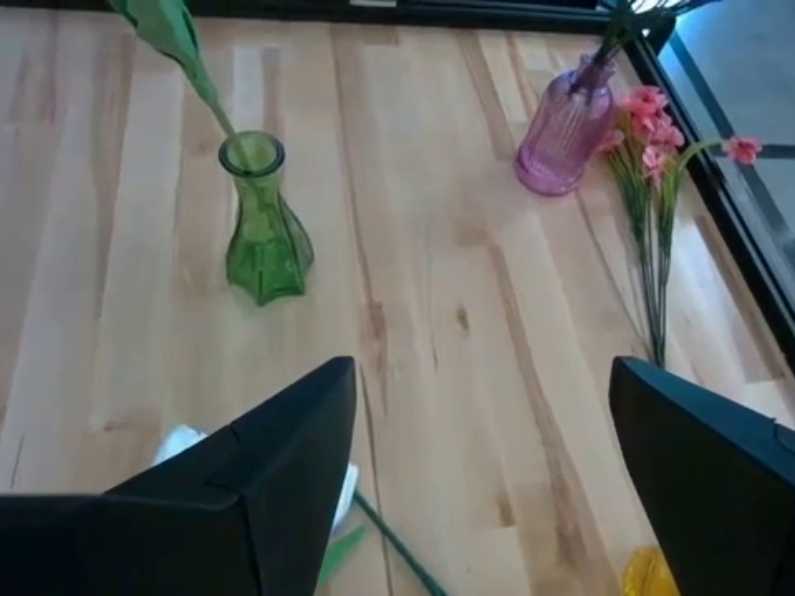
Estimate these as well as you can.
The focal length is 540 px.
**Is the vase at <270, 247> right of the gripper or left of it?**
Left

**How far should the end effector advance along its axis to be level with the vase at <270, 247> (centimeters)?**
26.4 cm

